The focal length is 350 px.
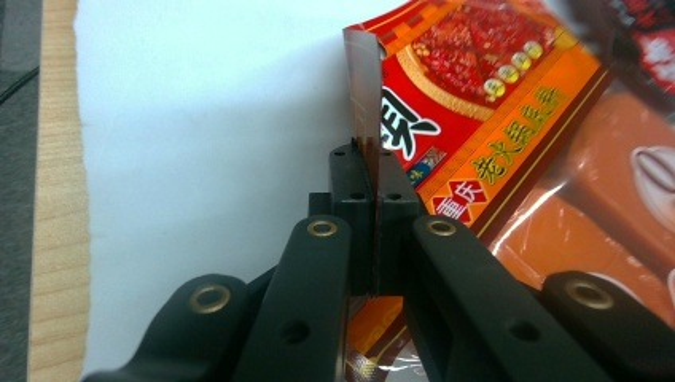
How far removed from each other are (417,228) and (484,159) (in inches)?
2.08

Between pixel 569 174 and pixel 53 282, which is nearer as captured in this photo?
pixel 53 282

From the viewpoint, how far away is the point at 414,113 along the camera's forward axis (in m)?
0.123

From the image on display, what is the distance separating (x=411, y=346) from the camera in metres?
0.085

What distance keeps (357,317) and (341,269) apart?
1.07 inches

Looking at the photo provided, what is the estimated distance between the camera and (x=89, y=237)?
0.312 ft

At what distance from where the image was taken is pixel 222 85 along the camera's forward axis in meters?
0.116

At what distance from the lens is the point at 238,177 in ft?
0.346

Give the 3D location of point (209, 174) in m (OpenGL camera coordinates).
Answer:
(-0.039, 0.005, -0.104)

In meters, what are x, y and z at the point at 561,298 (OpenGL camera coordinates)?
(0.038, -0.018, -0.059)

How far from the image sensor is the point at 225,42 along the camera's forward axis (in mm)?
122

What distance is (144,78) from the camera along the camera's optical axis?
110 mm

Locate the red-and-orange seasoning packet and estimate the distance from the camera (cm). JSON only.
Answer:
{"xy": [478, 120], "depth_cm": 12.4}

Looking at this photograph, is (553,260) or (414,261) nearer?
(414,261)

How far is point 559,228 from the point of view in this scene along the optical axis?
107 millimetres

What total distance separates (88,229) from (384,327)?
0.085 m

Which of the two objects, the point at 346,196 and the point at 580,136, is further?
the point at 580,136

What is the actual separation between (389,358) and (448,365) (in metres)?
0.022
